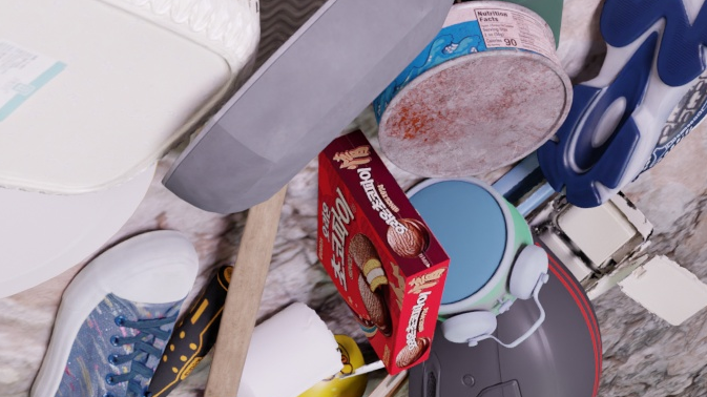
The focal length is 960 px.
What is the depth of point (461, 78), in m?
0.618
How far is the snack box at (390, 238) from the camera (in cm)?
76.3
